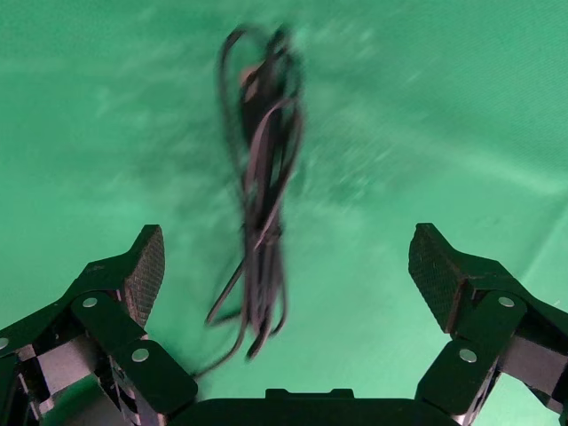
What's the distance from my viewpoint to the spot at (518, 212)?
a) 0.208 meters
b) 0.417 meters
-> a
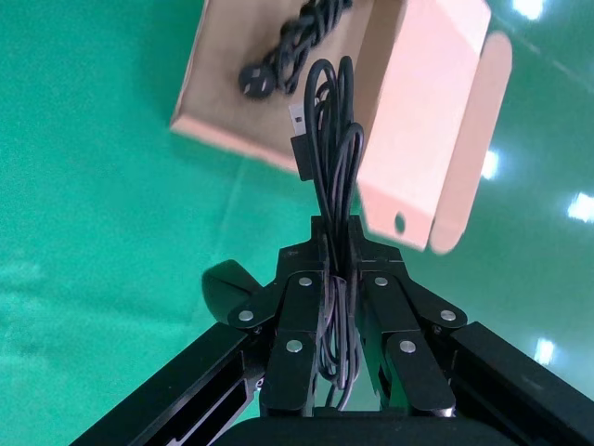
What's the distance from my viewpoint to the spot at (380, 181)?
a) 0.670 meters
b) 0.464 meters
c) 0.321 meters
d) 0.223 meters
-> b
